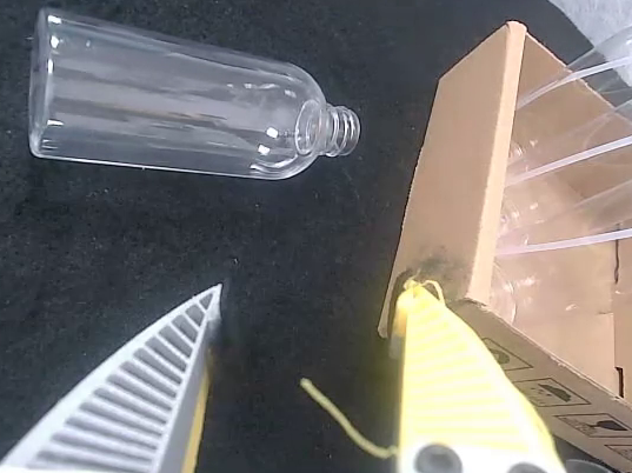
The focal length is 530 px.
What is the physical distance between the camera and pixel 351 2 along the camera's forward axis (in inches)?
10.68

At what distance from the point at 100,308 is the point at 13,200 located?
0.136 feet

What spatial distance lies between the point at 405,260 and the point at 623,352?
5.95 inches

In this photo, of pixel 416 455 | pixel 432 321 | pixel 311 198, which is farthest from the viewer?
pixel 311 198

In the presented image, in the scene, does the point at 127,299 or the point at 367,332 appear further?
the point at 367,332

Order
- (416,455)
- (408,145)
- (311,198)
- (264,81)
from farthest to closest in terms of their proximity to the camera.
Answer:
(408,145), (311,198), (264,81), (416,455)

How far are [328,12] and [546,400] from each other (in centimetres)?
19.6

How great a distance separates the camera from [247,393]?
0.577 ft

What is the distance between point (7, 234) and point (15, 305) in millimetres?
21

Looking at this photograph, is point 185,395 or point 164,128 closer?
point 185,395

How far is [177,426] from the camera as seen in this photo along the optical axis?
9.5 cm

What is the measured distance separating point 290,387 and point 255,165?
3.07 inches

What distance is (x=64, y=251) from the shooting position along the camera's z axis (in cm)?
15.9

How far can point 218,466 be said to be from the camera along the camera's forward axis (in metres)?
0.16

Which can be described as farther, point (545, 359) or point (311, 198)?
point (311, 198)

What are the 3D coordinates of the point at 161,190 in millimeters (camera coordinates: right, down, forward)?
(-53, -16, 183)

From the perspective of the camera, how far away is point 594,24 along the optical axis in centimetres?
45.7

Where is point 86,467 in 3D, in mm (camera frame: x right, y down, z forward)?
(-35, 35, 80)

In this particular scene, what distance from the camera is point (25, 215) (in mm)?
157

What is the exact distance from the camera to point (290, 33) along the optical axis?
241 mm

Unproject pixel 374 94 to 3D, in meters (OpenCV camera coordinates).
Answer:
(0.028, -0.068, 0.257)

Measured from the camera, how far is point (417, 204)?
0.771ft

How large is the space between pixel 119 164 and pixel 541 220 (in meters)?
0.22
